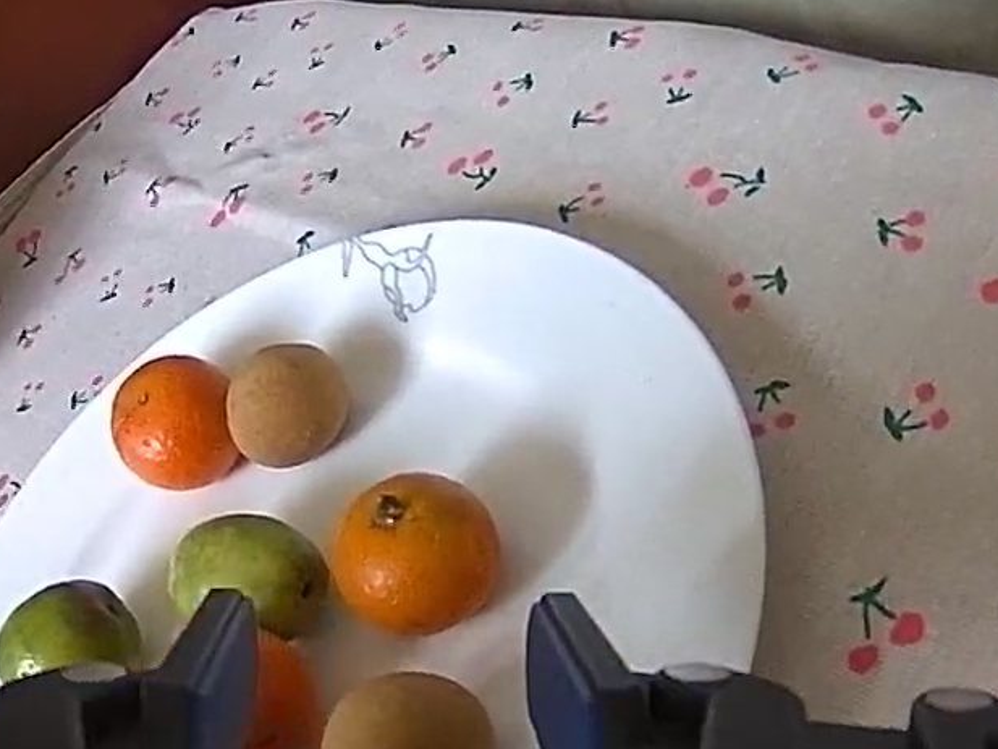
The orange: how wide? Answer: Approx. 32 millimeters
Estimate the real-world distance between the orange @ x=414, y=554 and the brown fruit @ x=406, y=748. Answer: Approx. 36 millimeters
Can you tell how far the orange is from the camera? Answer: Approx. 214 millimeters
